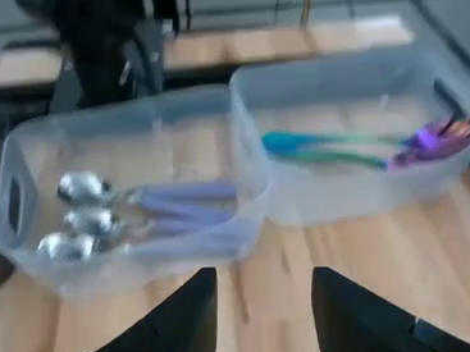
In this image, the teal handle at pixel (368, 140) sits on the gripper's right.
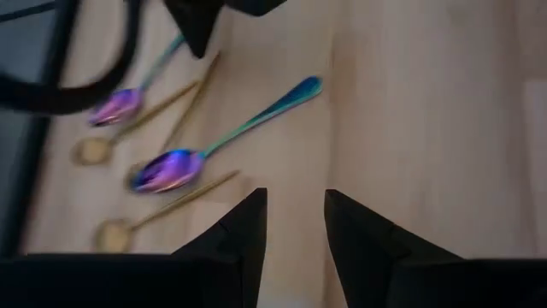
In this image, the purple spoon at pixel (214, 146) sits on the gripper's left.
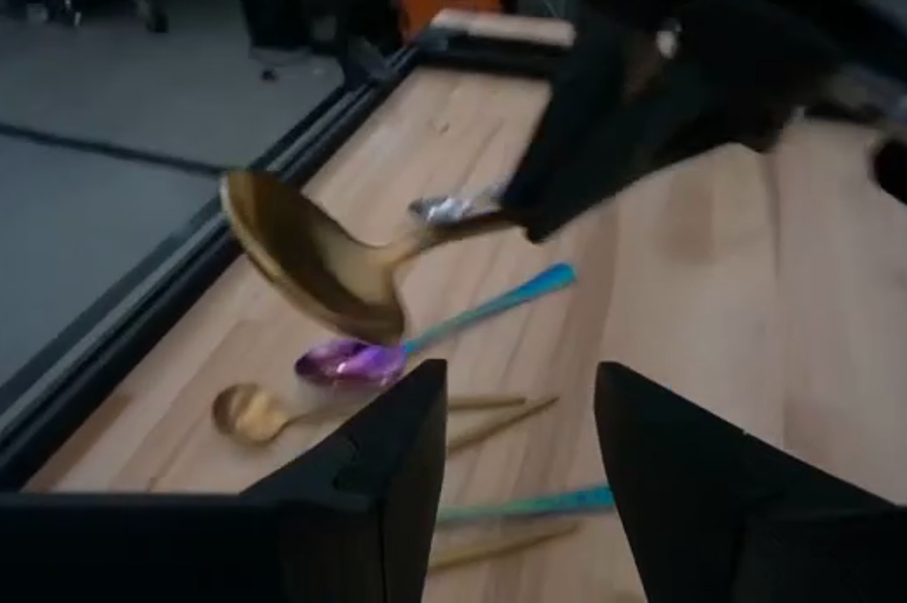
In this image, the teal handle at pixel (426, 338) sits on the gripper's left.
